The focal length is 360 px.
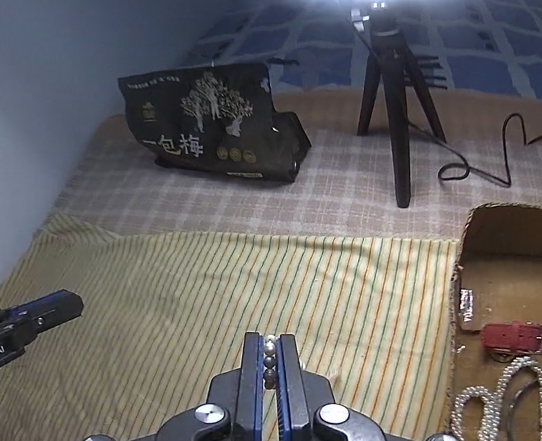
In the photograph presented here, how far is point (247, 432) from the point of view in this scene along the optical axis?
0.222 feet

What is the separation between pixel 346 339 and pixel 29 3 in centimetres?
68.5

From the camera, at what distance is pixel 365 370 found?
269 millimetres

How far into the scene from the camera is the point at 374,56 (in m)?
0.299

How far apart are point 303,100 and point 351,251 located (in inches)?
10.98

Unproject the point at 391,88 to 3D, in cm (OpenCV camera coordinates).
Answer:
(11.2, -12.5, 30.9)

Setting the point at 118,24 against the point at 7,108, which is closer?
the point at 7,108

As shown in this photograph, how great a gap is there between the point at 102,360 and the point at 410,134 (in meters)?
0.449

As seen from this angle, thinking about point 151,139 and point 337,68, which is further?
point 337,68

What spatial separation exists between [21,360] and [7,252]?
195mm

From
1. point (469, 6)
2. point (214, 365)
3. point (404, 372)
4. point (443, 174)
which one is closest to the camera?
point (404, 372)

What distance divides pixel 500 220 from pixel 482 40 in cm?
51.6

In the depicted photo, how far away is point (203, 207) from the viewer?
17.12 inches

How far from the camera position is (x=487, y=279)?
27.5cm

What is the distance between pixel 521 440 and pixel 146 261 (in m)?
0.421

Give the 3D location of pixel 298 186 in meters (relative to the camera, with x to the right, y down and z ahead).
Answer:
(0.032, -0.039, 0.416)

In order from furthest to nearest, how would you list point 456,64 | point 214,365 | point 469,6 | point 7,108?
1. point 469,6
2. point 456,64
3. point 7,108
4. point 214,365

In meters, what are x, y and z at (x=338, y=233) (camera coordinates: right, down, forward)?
(0.069, 0.013, 0.361)

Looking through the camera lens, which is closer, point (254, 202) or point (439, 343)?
point (439, 343)

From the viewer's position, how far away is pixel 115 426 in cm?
28.9

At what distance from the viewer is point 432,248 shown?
1.035 ft

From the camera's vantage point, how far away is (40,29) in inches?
18.29

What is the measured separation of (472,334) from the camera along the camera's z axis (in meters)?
0.254
